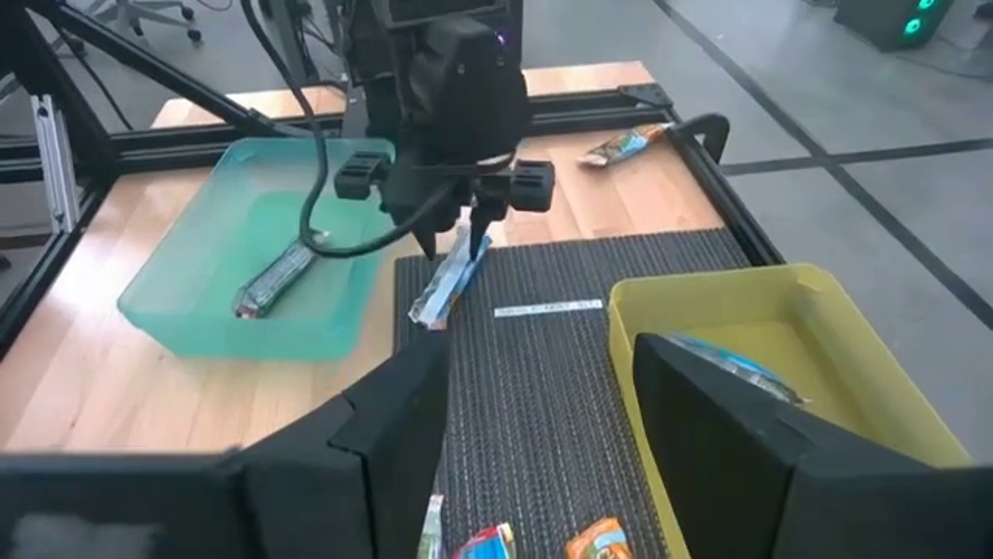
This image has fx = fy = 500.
1. Would you say the blue-and-silver granola bar seen at (x=447, y=283) is left or right of the gripper?
Left
